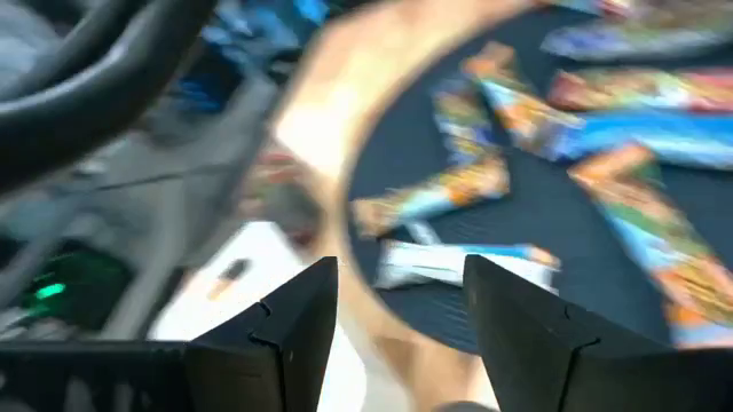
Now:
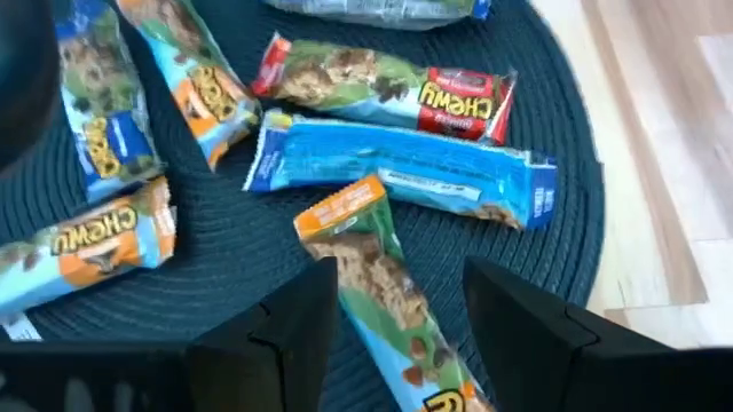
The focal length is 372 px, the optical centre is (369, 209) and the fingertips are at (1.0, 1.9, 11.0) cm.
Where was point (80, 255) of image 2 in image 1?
[458, 188]
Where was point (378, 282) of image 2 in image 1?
[637, 196]
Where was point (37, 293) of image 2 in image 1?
[434, 207]
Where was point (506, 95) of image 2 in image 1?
out of view
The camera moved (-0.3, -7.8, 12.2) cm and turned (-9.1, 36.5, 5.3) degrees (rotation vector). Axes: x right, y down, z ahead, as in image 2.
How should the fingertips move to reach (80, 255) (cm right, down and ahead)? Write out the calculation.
In image 1: (458, 188)
Lens distortion: small
With the camera's turn undone = (458, 188) rotated by (9.1, -36.5, -5.3) degrees = (204, 126)
Shift in y = 126 - 255 = -129 px
Pixels from centre = 126 - 209 = -83 px
Depth = (focal length * move down - pixels from centre * move ahead) / shift = (372 * (-7.8) - (-83) * 12.2) / (-129) = (-2901.6 - (-1012.6)) / (-129) = -1889 / (-129) = 14.6 cm
Right of the camera ~ -11.5 cm
Down from the camera ~ 1.8 cm
Offset = (right, down, depth) - fingertips = (-11.5, 1.8, 14.6) - (1.0, 1.9, 11.0) = (-12.5, -0.1, 3.6) cm
If I closed now, would that point be between the fingertips? no
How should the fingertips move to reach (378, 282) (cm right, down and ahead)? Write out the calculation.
In image 1: (637, 196)
Lens distortion: small
With the camera's turn undone = (637, 196) rotated by (9.1, -36.5, -5.3) degrees = (362, 132)
Shift in y = 132 - 282 = -150 px
Pixels from centre = 132 - 209 = -77 px
Depth = (focal length * move down - pixels from centre * move ahead) / shift = (372 * (-7.8) - (-77) * 12.2) / (-150) = (-2901.6 - (-939.4)) / (-150) = -1962.2 / (-150) = 13.1 cm
Right of the camera = (x - centre x) * depth / focal length = (378 - 369) * 13.1 / 372 = 0.3 cm
Down from the camera = (y - centre y) * depth / focal length = (282 - 209) * 13.1 / 372 = 2.6 cm
Offset = (right, down, depth) - fingertips = (0.3, 2.6, 13.1) - (1.0, 1.9, 11.0) = (-0.7, 0.7, 2.1) cm
If I closed now, would that point be between the fingertips? no
